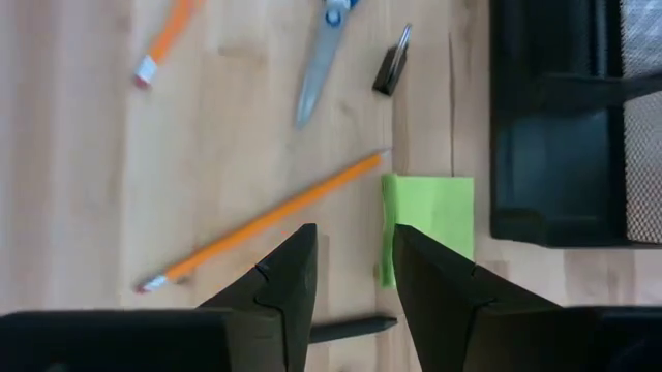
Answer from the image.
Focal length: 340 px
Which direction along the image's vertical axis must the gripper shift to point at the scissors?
up
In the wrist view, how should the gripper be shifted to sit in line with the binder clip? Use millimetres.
32 right, 53 up
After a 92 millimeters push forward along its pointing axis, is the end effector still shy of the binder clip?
yes
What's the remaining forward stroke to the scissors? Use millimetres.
158
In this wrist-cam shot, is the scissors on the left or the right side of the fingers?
left
